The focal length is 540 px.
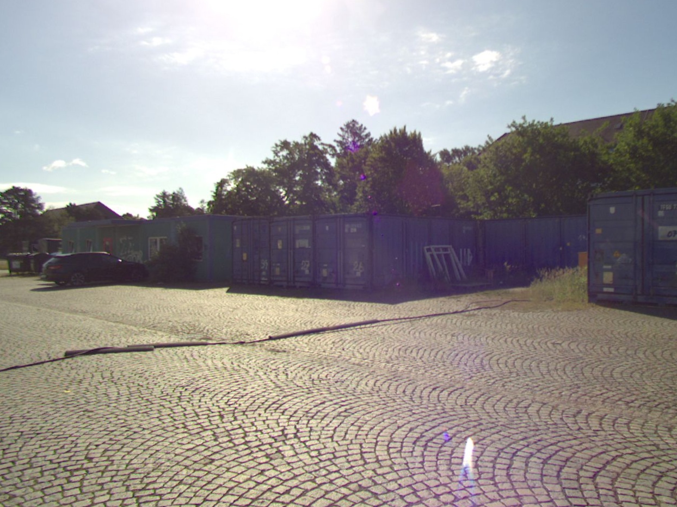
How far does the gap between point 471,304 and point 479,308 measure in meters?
1.02

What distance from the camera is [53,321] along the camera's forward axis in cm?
1286

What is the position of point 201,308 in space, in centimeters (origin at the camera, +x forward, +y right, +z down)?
(1488, -365, 143)

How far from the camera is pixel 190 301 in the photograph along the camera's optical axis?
16878 millimetres

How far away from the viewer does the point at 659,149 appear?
101 ft

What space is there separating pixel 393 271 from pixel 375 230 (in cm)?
162

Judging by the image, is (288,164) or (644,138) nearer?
(644,138)

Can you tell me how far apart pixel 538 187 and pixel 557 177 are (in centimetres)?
137

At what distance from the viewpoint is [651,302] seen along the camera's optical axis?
38.1 feet

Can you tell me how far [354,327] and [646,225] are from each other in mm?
6963

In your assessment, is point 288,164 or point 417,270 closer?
point 417,270

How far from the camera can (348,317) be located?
12120 mm

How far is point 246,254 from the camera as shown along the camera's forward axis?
73.0 feet

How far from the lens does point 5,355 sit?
28.0 feet

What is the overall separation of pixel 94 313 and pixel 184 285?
387 inches

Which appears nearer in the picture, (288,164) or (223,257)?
(223,257)

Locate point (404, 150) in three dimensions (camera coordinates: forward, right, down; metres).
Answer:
(48.91, 6.00, -9.16)

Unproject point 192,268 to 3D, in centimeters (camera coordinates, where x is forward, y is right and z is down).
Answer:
(2558, -664, 65)

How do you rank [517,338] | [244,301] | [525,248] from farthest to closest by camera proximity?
1. [525,248]
2. [244,301]
3. [517,338]

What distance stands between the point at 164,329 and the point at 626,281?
10235 millimetres

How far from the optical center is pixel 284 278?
20403mm

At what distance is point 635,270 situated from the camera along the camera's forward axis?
38.9ft

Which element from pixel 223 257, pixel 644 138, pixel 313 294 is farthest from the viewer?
pixel 644 138
